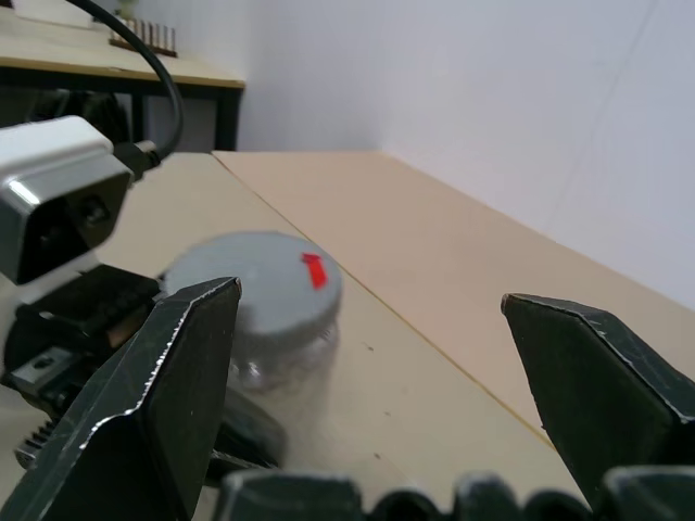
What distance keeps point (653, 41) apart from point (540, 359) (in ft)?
2.232

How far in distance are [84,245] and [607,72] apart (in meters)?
0.705

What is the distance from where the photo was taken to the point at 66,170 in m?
0.139

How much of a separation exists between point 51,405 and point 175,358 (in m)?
0.115

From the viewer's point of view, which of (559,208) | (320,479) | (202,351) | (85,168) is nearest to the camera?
(320,479)

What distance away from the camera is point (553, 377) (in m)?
0.081

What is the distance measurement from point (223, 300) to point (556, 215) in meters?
0.705

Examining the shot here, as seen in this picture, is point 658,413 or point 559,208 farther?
point 559,208

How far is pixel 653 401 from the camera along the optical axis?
0.059m

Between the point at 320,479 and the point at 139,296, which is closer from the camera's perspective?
the point at 320,479

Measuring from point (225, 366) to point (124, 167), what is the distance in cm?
10.1

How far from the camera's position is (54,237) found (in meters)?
0.143

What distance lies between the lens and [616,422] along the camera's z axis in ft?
0.213

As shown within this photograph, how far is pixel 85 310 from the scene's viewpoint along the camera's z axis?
0.161 metres

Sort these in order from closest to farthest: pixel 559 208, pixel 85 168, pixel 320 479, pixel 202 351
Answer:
pixel 320 479
pixel 202 351
pixel 85 168
pixel 559 208

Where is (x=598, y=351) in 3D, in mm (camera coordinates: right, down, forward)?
(41, 15, 68)

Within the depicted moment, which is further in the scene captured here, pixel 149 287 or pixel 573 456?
pixel 149 287

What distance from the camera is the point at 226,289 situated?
0.299 ft

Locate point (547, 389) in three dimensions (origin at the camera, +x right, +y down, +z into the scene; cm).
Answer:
(4.0, 2.5, 8.3)

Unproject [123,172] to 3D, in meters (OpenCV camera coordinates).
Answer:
(-0.078, -0.031, 0.151)

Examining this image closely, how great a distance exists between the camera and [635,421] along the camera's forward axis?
61mm

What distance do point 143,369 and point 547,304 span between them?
2.88 inches

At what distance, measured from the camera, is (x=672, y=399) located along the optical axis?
5.8 cm
